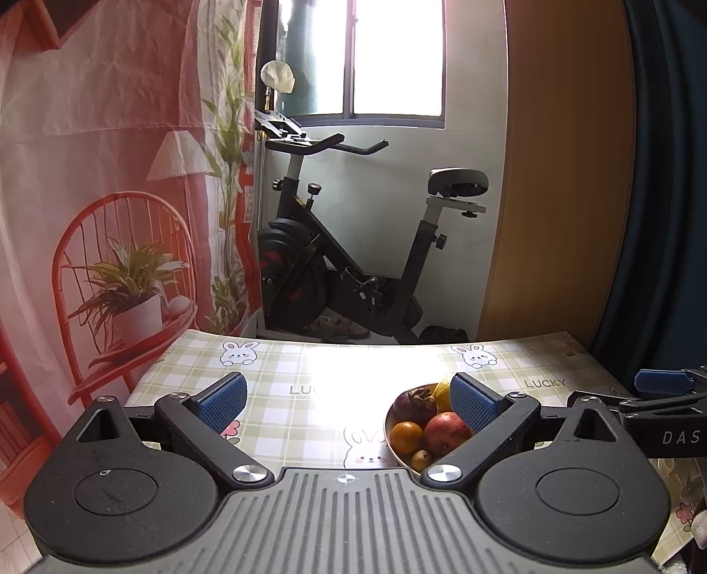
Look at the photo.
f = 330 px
[request] Estimate the distance that separates the bowl at [389, 424] and the point at [372, 291]. Round it. Reply in plain English.
[reply] Roughly 66 cm.
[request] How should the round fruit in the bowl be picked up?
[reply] Gently, to avoid bruising it.
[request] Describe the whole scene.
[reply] A gripper points at a table covered with a checked cloth printed with cartoon bunnies, where a bowl of fruit sits. Behind the table, a black exercise bike stands below a bright window. A curtain or hanging printed with a red chair and a potted plant is on the left, and dark blue fabric hangs on the right.
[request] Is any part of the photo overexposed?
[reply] Yes, the window is washed out to white, and there is a bright glare on the tablecloth.
[request] which is deeper the point at [473, 241] or the point at [579, 243]
Reply in plain English.
[reply] I think the point at [473, 241].
